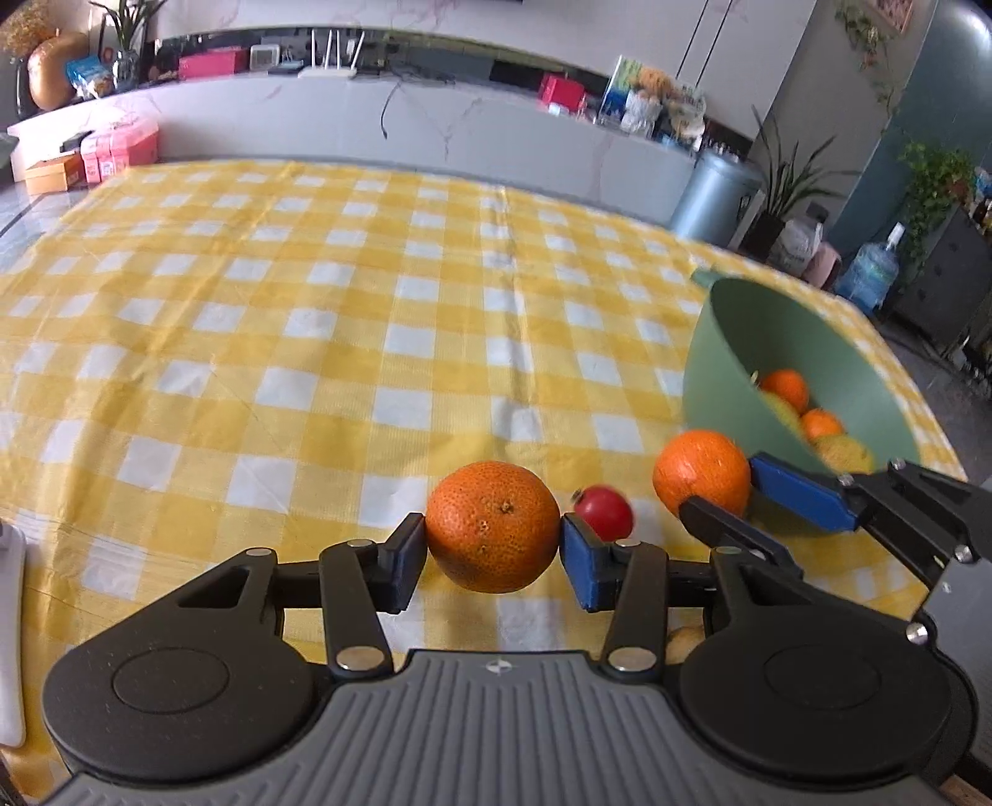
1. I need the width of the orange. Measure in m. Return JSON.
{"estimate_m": 0.041}
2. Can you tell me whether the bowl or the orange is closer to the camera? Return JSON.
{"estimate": "orange"}
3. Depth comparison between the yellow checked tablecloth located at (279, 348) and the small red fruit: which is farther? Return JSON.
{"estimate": "yellow checked tablecloth"}
